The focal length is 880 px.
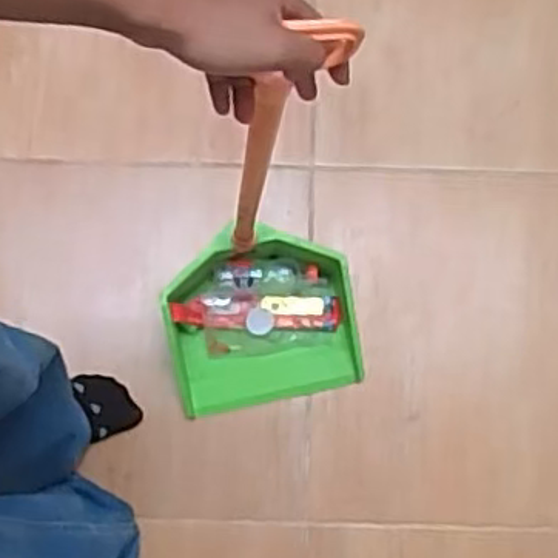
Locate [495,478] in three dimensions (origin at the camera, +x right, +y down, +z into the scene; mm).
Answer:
(291, 268, 1192)

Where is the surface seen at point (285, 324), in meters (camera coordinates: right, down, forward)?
(0.009, 0.063, 1.216)

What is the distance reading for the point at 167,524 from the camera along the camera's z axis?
117.9 cm

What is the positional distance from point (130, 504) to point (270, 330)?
0.968 feet

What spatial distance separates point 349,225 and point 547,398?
14.28 inches

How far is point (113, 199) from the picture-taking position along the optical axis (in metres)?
1.27

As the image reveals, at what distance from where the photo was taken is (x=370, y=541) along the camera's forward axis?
117.5 centimetres

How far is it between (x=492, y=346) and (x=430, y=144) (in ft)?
1.00

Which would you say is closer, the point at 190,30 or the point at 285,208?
the point at 190,30

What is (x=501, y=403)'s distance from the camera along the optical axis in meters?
1.21

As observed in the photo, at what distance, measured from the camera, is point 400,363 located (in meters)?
1.23

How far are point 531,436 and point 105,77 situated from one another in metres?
0.80

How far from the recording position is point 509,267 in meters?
1.25

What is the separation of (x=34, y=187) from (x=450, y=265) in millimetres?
609

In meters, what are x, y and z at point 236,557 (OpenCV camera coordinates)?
(-0.057, 0.371, 1.179)

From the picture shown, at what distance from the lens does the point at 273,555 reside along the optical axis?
117.9cm

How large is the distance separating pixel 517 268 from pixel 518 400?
7.25 inches

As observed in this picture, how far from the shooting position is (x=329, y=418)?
1213mm

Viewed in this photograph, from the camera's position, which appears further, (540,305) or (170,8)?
(540,305)

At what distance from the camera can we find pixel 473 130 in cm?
128.6

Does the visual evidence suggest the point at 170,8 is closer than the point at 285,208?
Yes
